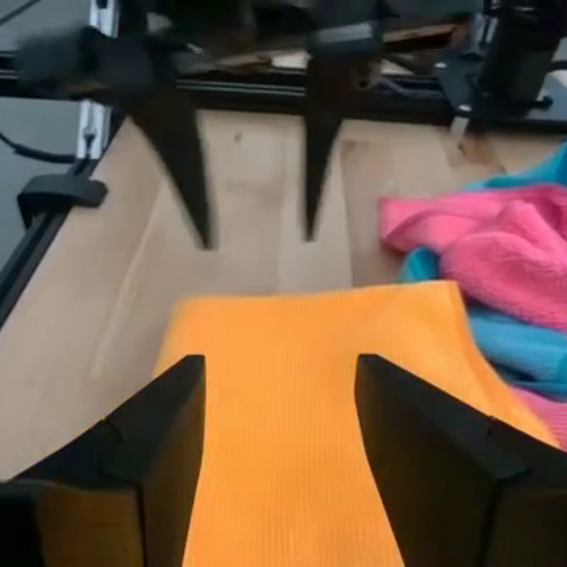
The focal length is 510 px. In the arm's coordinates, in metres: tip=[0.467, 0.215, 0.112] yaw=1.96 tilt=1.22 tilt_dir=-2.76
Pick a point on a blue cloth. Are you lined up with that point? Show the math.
Blue cloth: pixel (550, 363)
Where the gripper would land if lowered vertically: (267, 556)
Gap right in the picture: about 0.129 m
Gap up in the picture: about 0.078 m
Picture right, in the arm's axes = (cos(yaw), sin(yaw)) = (cos(1.96), sin(1.96)) = (-0.379, 0.925)
Picture up, in the arm's axes = (-sin(yaw), cos(yaw)) = (-0.925, -0.379)
Move = gap right * picture right + gap up * picture up = 0.129 * (-0.379, 0.925) + 0.078 * (-0.925, -0.379) = (-0.121, 0.090) m
New position = tip + move = (0.467, 0.215) + (-0.121, 0.090) = (0.346, 0.305) m
Length of the move = sqrt((-0.121)^2 + 0.090^2) = 0.151 m
Lined up (within 0.02 m)? 0.151 >= 0.02, so no
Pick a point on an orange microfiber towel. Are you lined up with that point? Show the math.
Orange microfiber towel: pixel (287, 511)
Where the gripper would land if lowered vertically: (267, 556)
Gap right in the picture: about 0.007 m
Gap up in the picture: about 0.014 m
Picture right, in the arm's axes = (cos(yaw), sin(yaw)) = (cos(1.96), sin(1.96)) = (-0.379, 0.925)
Picture up, in the arm's axes = (-sin(yaw), cos(yaw)) = (-0.925, -0.379)
Move = gap right * picture right + gap up * picture up = 0.007 * (-0.379, 0.925) + 0.014 * (-0.925, -0.379) = (-0.016, 0.001) m
New position = tip + move = (0.467, 0.215) + (-0.016, 0.001) = (0.451, 0.216) m
Length of the move = sqrt((-0.016)^2 + 0.001^2) = 0.016 m
Lined up (within 0.02 m)? 0.016 < 0.02, so yes
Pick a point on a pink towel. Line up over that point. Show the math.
Pink towel: pixel (533, 251)
Where the gripper would land if lowered vertically: (267, 556)
Gap right in the picture: about 0.144 m
Gap up in the picture: about 0.142 m
Picture right, in the arm's axes = (cos(yaw), sin(yaw)) = (cos(1.96), sin(1.96)) = (-0.379, 0.925)
Picture up, in the arm's axes = (-sin(yaw), cos(yaw)) = (-0.925, -0.379)
Move = gap right * picture right + gap up * picture up = 0.144 * (-0.379, 0.925) + 0.142 * (-0.925, -0.379) = (-0.186, 0.079) m
New position = tip + move = (0.467, 0.215) + (-0.186, 0.079) = (0.281, 0.294) m
Length of the move = sqrt((-0.186)^2 + 0.079^2) = 0.202 m
Lined up to begin with (within 0.02 m)? 0.202 >= 0.02, so no
